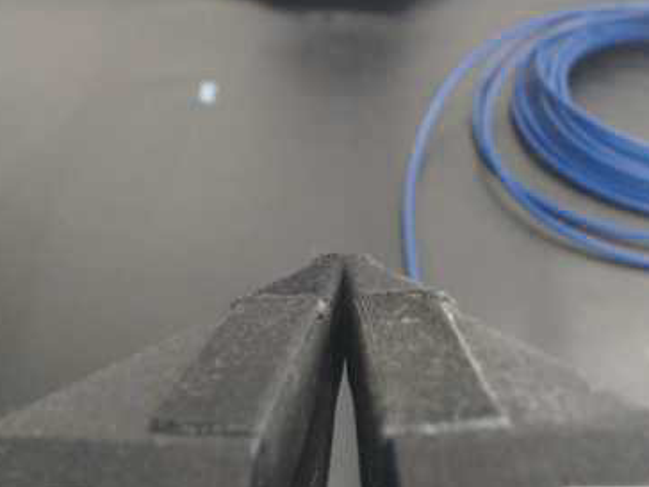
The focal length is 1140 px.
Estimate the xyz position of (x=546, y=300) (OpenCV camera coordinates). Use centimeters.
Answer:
(9.1, 2.3, 46.2)

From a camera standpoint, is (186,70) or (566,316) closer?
(566,316)

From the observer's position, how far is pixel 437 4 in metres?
0.70

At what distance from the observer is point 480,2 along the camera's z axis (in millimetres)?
702

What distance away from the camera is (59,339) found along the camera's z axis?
17.44 inches

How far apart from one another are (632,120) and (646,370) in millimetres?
185

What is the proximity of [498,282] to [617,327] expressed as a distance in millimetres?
53

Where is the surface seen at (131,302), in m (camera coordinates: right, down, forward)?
(-0.078, 0.024, 0.459)

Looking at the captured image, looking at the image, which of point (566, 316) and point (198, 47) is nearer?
point (566, 316)

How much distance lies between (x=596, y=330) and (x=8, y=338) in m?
0.23

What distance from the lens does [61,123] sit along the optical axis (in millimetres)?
579

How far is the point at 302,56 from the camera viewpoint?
0.64m

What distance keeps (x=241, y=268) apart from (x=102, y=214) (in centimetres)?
7.7

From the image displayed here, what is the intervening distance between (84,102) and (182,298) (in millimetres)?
180

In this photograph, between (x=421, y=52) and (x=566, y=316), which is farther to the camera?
(x=421, y=52)

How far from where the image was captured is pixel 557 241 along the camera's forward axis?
0.49 meters

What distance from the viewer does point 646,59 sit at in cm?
62.8

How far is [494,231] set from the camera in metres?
0.50

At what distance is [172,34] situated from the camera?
2.185 ft

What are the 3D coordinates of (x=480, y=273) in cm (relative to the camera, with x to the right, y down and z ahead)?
(6.6, 1.3, 47.8)

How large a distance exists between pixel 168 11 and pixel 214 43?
5.6 cm
